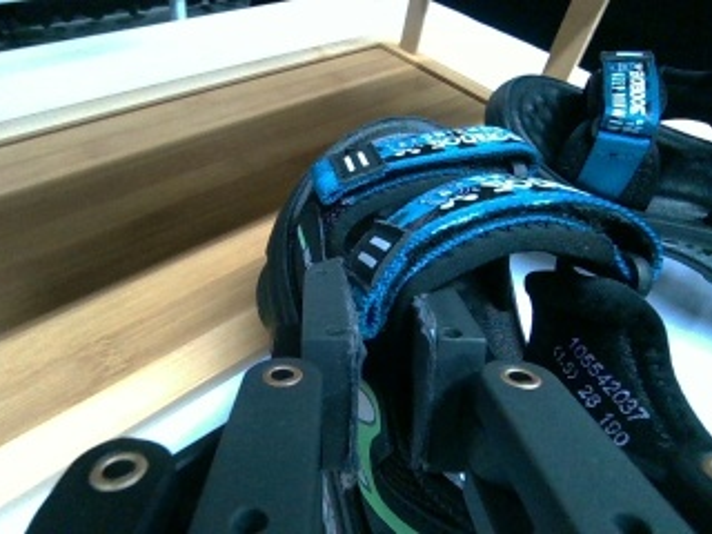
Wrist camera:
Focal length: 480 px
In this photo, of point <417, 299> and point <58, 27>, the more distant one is point <58, 27>.
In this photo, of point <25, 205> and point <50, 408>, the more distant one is point <25, 205>.
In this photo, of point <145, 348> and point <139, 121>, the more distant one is point <139, 121>.
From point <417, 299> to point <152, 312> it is 16 centimetres.
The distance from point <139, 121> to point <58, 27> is 224 centimetres.
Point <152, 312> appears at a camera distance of 21 centimetres.
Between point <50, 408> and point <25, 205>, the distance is 12 centimetres.
